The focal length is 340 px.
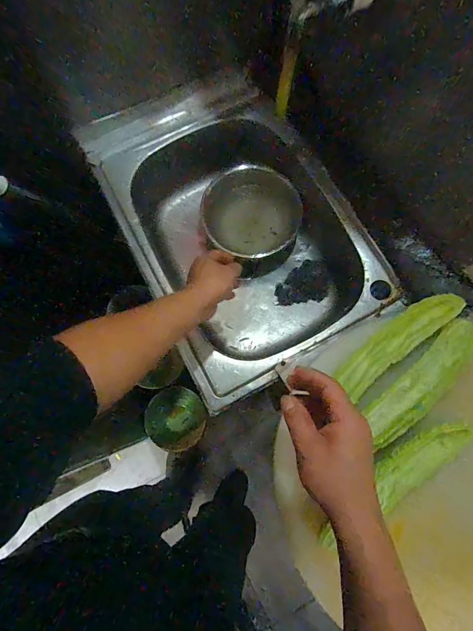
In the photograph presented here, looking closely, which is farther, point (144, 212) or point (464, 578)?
point (144, 212)

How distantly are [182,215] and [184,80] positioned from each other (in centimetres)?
30.4

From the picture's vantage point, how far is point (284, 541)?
495 millimetres

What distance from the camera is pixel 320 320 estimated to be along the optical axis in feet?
2.674

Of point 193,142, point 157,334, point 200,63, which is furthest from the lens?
point 193,142

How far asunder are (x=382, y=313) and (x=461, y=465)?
1.002 feet

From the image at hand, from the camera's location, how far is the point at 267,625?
44.3cm

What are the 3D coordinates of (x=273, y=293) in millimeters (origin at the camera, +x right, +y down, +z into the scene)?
(93, -54, 851)

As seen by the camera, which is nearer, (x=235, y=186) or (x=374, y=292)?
(x=374, y=292)

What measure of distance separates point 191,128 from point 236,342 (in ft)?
1.723

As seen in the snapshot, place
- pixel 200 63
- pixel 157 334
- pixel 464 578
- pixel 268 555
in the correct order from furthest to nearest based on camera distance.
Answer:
1. pixel 200 63
2. pixel 464 578
3. pixel 268 555
4. pixel 157 334

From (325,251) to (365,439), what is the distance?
611 mm

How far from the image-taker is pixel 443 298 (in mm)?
518

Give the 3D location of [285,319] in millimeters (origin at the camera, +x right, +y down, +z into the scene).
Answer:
(119, 11, 827)

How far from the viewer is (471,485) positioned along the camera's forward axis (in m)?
0.595

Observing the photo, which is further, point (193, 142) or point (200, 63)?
point (193, 142)

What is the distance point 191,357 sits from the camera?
61.8 centimetres

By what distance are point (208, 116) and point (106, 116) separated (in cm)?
23.6

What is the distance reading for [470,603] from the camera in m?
0.542

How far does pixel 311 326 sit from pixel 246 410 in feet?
0.986

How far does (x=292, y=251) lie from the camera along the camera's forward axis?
2.842 ft

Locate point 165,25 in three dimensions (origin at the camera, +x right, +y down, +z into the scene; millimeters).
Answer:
(-141, -578, 675)

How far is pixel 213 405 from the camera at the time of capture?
0.604 metres
